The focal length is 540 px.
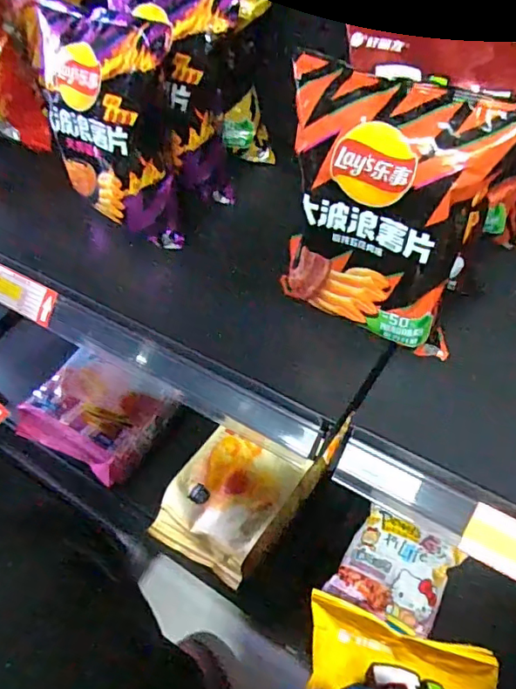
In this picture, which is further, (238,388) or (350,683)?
(238,388)

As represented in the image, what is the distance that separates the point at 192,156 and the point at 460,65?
11.17 inches

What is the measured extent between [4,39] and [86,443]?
1.672ft

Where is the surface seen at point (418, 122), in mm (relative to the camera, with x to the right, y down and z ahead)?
(103, -142, 356)

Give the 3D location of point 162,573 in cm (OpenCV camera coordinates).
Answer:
(-13.9, 33.3, 77.5)

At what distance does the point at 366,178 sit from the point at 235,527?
446mm

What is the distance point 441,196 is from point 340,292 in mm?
123

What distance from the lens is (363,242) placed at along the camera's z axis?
421 millimetres

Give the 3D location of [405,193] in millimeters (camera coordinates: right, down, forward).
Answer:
(100, -102, 374)

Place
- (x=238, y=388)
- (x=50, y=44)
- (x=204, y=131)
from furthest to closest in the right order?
1. (x=238, y=388)
2. (x=204, y=131)
3. (x=50, y=44)

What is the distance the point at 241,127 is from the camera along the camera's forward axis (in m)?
0.63

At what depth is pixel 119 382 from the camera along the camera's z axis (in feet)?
2.55

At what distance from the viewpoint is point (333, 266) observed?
1.471 feet

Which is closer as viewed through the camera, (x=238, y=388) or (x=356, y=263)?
(x=356, y=263)

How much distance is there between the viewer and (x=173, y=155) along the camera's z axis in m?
0.57

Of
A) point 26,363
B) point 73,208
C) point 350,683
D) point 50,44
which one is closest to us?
point 350,683

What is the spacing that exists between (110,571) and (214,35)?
70.2 cm

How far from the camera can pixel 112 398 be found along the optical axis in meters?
0.78

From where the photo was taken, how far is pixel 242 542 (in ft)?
2.10

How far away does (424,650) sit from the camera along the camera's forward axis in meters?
0.38

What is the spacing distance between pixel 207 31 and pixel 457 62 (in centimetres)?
23.2

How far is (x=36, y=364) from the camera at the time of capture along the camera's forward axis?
3.367ft

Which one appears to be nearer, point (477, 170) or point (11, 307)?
point (477, 170)
